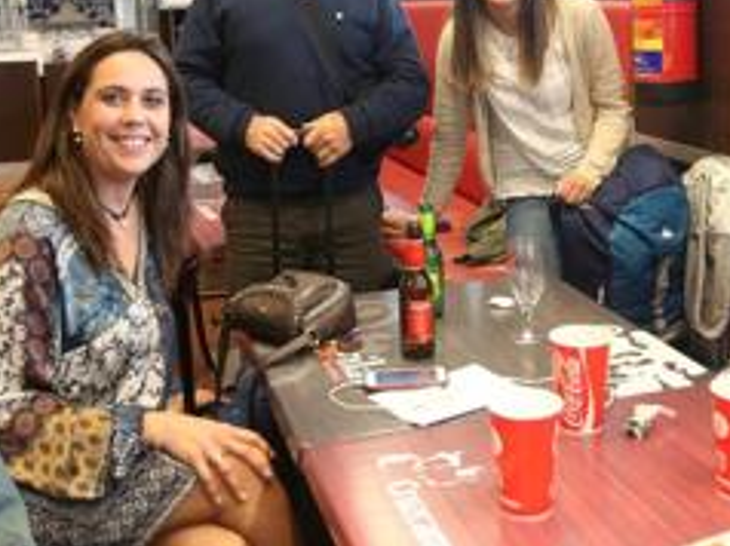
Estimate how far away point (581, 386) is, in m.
1.572
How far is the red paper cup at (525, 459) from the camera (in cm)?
133.0
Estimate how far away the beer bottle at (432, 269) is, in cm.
216.6
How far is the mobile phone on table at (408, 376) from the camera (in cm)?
182.0
